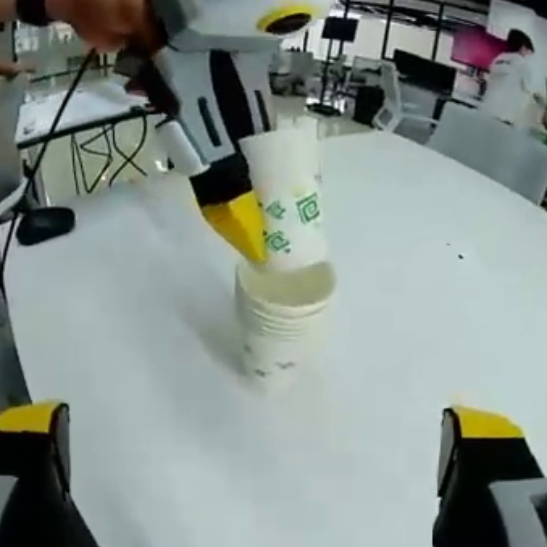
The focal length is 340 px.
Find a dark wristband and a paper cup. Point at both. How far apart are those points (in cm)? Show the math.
Dark wristband: at (31, 5), depth ≈ 14.7 cm
Paper cup: at (281, 158), depth ≈ 18.3 cm
Difference in the image plane ≈ 20.0 cm
Depth difference = 18.3 − 14.7 = 3.6 cm
Straight-line distance = √(difference in the image plane² + depth difference²) = √(20.0² + 3.6²) = 20.3 cm
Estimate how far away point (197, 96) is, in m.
0.16
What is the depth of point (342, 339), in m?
0.34
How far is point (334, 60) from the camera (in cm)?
455.6
